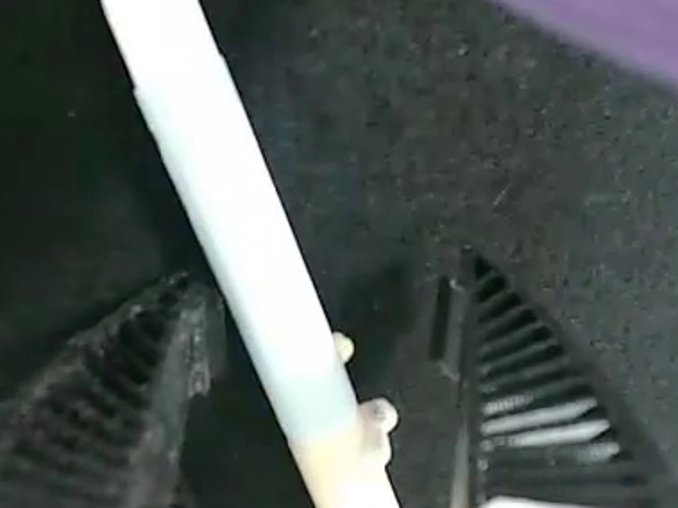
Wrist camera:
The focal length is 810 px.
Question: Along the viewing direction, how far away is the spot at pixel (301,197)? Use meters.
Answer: 0.141

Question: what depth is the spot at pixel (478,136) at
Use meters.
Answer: 0.150

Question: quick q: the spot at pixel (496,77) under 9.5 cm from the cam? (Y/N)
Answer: N.

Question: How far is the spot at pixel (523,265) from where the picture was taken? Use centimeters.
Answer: 16.2

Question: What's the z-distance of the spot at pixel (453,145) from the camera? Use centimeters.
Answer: 14.9

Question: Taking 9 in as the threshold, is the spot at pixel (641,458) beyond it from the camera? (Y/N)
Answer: N.

